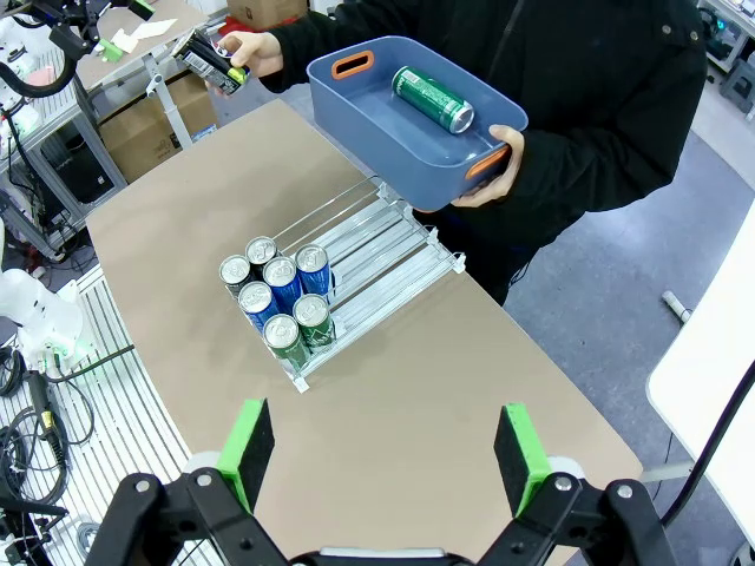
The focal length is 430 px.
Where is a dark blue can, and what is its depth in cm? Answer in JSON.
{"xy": [313, 264], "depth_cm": 64.2}
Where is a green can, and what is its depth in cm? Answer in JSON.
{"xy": [441, 105], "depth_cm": 56.8}
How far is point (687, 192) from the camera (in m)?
2.052
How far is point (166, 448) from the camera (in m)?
0.772
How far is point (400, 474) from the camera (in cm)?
63.4
